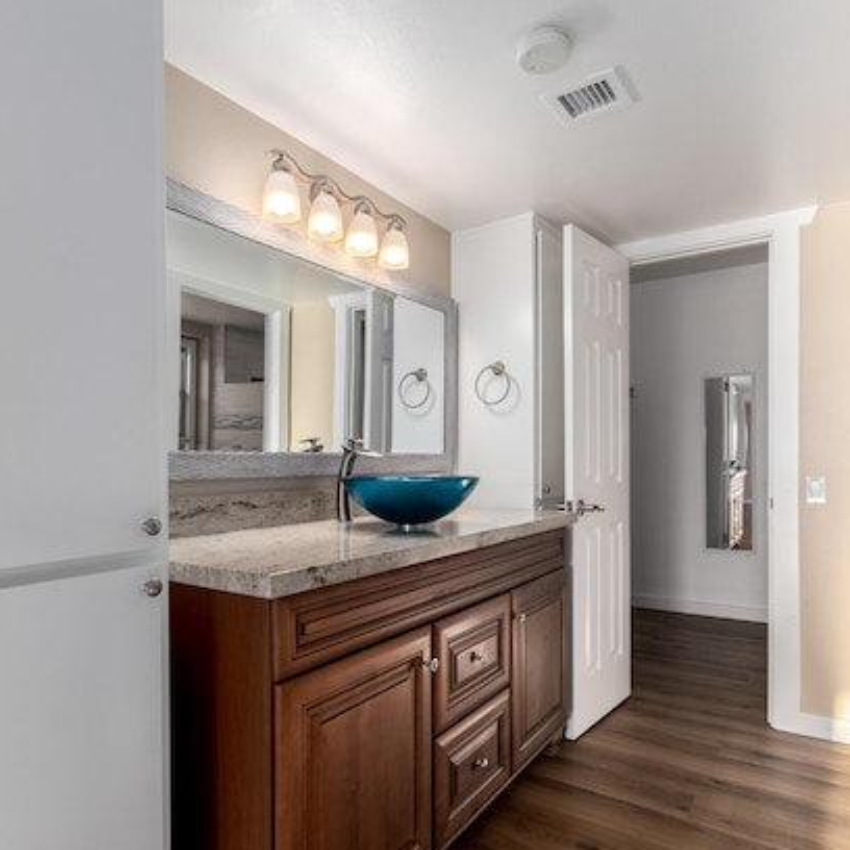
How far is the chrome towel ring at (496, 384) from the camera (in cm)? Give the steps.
Opposite edges: (494, 361), (494, 407)
Physical size ≈ 20.1 cm
Size in the image = 407 - 361 = 46 px
Focal length ≈ 620 px
Depth = focal length × physical size / size in the image = 620 × 20.1 / 46 = 270.9 cm
